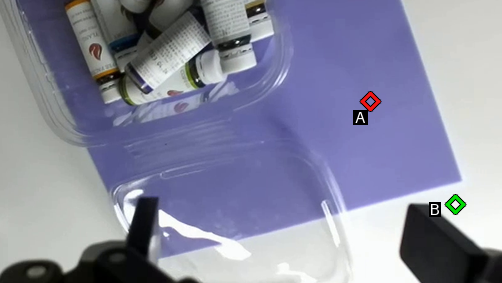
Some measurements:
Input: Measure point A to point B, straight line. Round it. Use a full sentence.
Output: The estimated distance from point B to point A is 9 centimeters.
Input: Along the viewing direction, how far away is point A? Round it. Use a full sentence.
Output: In this image, the depth of point A is roughly 31 centimeters.
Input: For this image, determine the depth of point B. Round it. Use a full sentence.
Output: The depth at point B is 31 centimeters.
